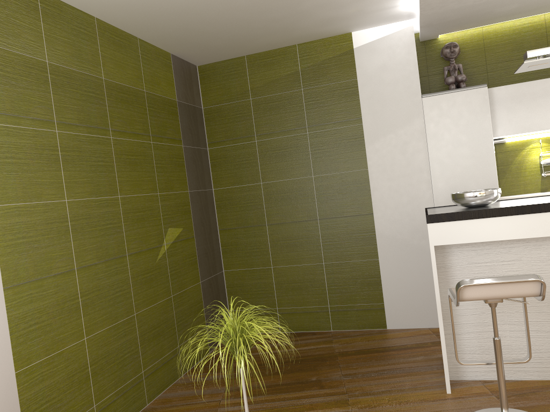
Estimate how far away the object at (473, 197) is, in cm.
318.2
